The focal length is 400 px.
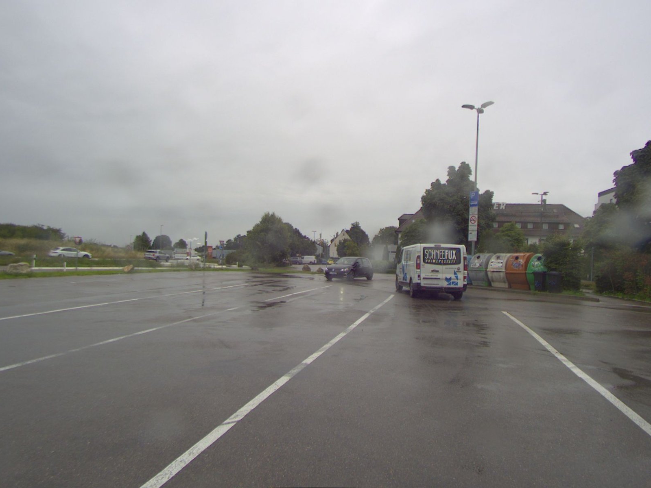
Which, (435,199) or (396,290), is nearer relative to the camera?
(396,290)

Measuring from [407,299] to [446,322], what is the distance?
5.06 ft

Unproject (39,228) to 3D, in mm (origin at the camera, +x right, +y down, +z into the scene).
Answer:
(-48485, -2529, 66837)

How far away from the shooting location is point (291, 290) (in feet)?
49.1

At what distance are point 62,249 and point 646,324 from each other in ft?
185

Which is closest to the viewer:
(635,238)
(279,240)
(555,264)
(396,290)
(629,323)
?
(629,323)

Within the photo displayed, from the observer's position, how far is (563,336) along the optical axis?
17.7m

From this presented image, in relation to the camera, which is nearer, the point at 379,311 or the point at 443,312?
the point at 379,311

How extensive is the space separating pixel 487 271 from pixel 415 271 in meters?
8.63

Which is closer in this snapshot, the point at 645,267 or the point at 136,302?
the point at 136,302

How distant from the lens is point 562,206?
234 ft

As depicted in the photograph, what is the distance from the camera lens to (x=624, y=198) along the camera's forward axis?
19326 millimetres

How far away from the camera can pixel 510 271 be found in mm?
19773

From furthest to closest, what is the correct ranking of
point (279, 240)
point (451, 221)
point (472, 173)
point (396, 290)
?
point (279, 240) → point (451, 221) → point (472, 173) → point (396, 290)

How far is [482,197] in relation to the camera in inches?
1064

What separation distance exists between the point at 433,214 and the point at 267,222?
686 inches

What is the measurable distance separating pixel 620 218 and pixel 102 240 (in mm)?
72128

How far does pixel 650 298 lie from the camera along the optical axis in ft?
52.0

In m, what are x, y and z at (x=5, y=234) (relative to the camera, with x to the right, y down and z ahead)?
(-49.32, -1.34, 60.72)

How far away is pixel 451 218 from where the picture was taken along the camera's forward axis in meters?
25.8

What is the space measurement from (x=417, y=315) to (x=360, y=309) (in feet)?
14.9

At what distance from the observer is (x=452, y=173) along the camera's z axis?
27.8 meters

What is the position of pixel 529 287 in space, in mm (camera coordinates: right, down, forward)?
(9058, 1867, 17968)
